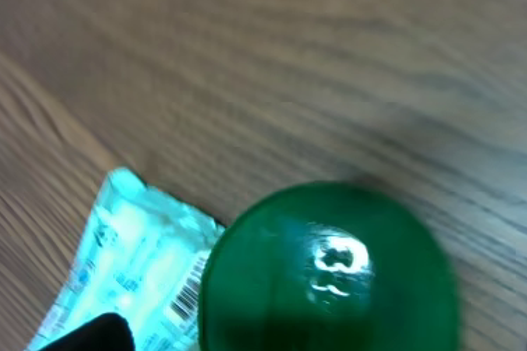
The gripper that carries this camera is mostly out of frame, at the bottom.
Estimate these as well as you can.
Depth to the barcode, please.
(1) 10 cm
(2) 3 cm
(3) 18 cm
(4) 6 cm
3
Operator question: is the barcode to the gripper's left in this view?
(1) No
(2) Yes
2
